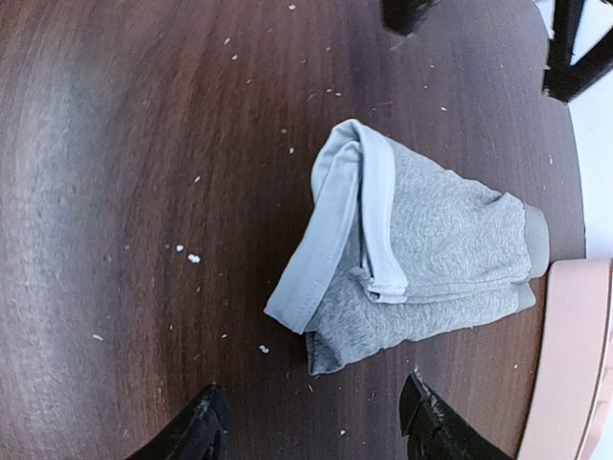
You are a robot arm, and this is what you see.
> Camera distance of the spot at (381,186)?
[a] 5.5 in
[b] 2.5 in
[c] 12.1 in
a
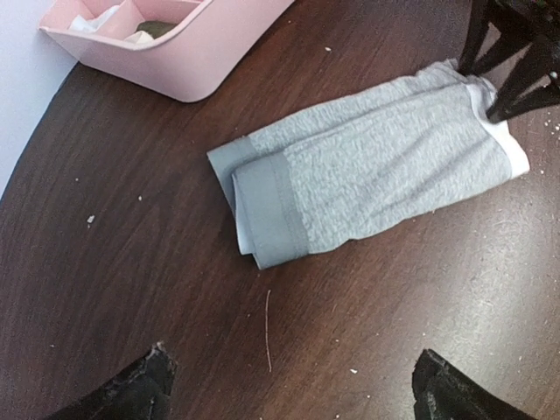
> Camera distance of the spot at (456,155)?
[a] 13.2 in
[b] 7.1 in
b
